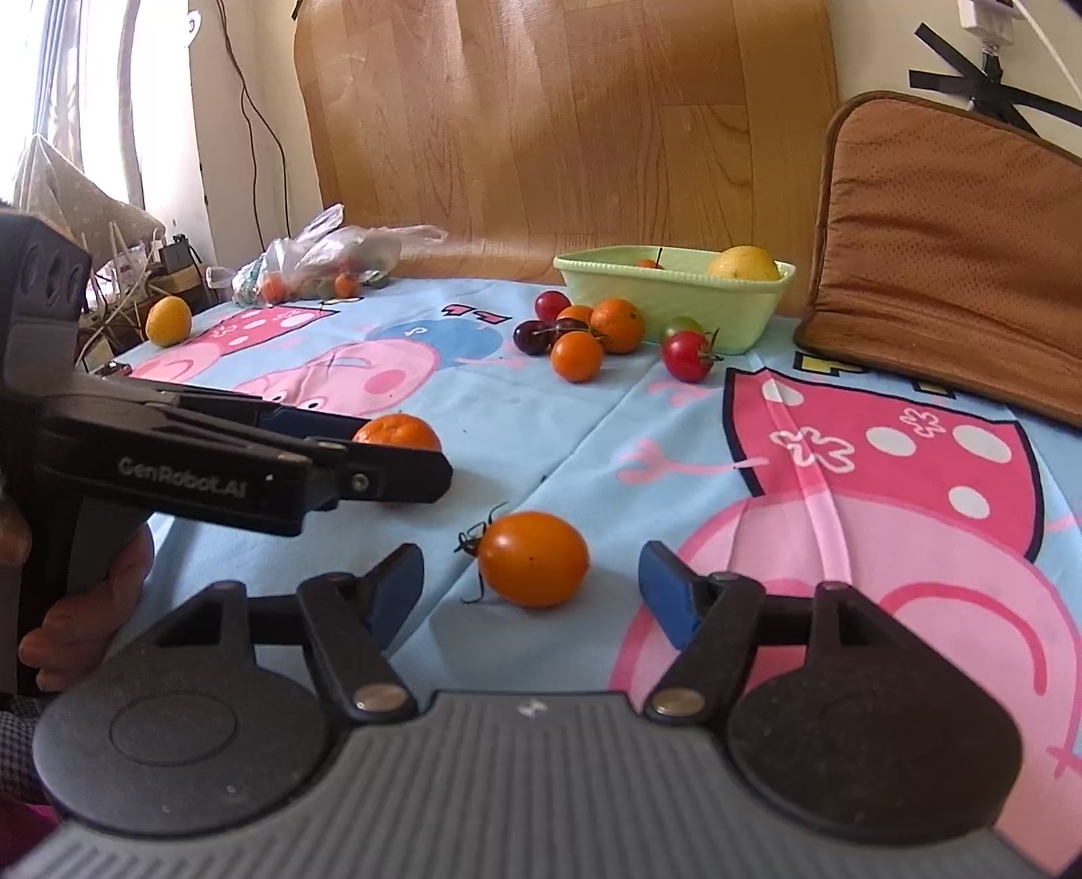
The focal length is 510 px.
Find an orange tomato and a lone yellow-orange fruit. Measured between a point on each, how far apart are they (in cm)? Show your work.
Orange tomato: pixel (535, 558), depth ≈ 13.3 cm
Lone yellow-orange fruit: pixel (168, 322), depth ≈ 48.4 cm
Offset across the image ≈ 47.2 cm
Depth offset = 48.4 − 13.3 = 35.1 cm
Total distance = √(offset across the image² + depth offset²) = √(47.2² + 35.1²) = 58.8 cm
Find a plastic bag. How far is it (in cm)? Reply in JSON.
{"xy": [325, 261], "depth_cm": 55.5}
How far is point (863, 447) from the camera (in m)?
0.205
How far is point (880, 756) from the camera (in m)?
0.036
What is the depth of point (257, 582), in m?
0.169
